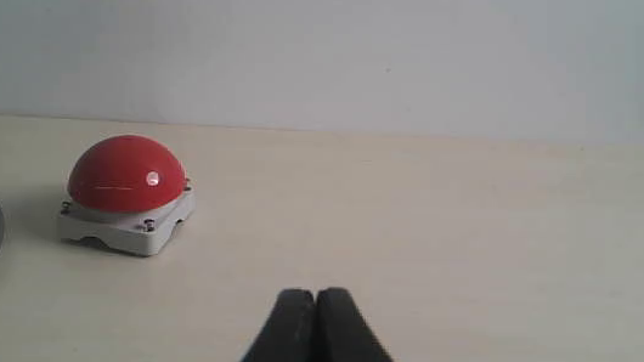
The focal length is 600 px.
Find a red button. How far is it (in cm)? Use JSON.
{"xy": [128, 171], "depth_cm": 45.7}
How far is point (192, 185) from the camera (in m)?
0.573
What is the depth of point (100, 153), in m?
0.466
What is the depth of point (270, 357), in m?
0.089
